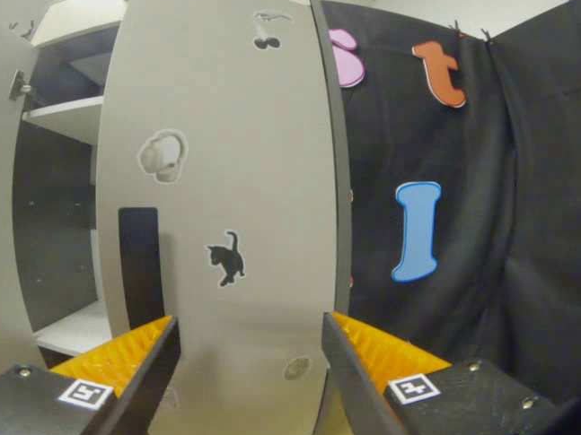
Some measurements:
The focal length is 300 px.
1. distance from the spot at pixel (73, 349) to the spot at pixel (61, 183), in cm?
Approximately 38.1 centimetres.
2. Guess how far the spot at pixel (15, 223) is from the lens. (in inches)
Approximately 12.6 inches.
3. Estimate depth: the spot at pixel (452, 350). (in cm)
Approximately 86.0 centimetres.
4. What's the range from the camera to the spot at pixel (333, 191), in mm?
Approximately 331 millimetres.
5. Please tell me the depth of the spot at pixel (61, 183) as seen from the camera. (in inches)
Approximately 17.9 inches.
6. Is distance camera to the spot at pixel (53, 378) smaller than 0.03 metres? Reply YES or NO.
NO.
